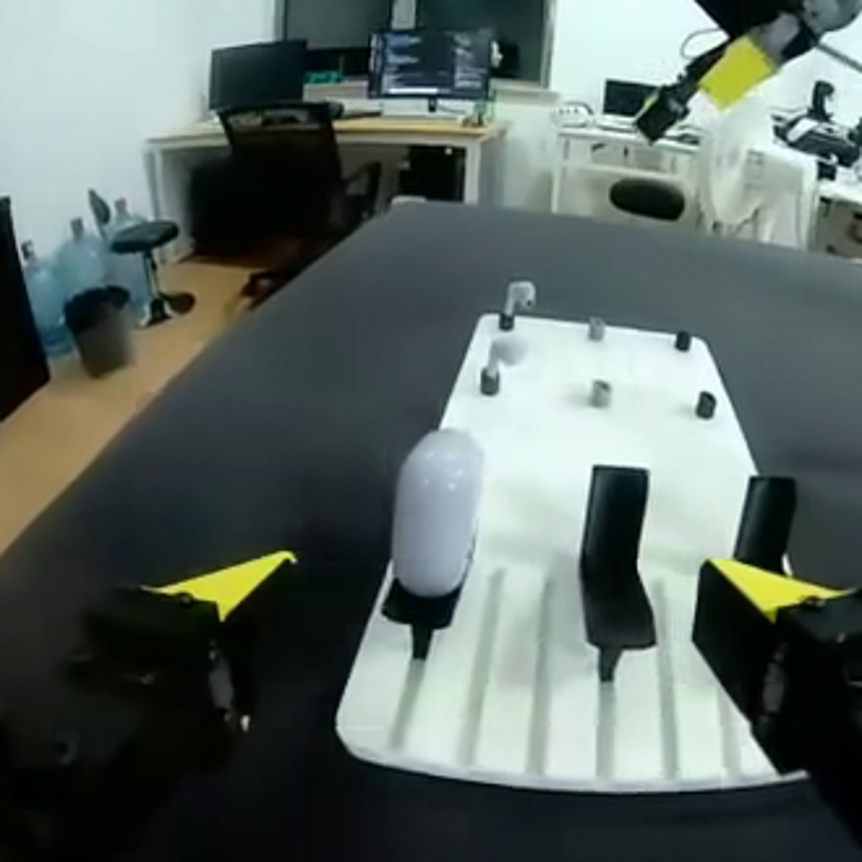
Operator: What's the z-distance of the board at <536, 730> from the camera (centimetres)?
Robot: 13.4 cm
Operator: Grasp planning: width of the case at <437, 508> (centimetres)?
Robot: 2.5 cm
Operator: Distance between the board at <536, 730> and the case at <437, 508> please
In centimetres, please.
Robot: 7.4 cm
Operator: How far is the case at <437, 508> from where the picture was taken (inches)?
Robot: 6.1 in
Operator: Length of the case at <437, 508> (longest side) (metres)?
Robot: 0.051 m
